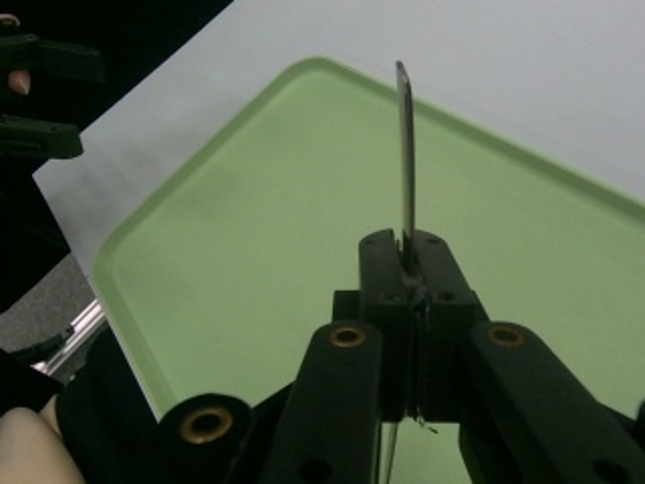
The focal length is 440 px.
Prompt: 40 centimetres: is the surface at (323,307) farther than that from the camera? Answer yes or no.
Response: no

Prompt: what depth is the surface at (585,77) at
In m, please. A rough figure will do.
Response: 0.27 metres

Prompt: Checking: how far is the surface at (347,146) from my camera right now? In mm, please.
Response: 331 millimetres

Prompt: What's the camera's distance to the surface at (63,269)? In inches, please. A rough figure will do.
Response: 61 inches

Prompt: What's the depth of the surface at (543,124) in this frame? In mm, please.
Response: 270 millimetres

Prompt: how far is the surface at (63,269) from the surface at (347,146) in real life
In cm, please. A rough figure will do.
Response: 153 centimetres

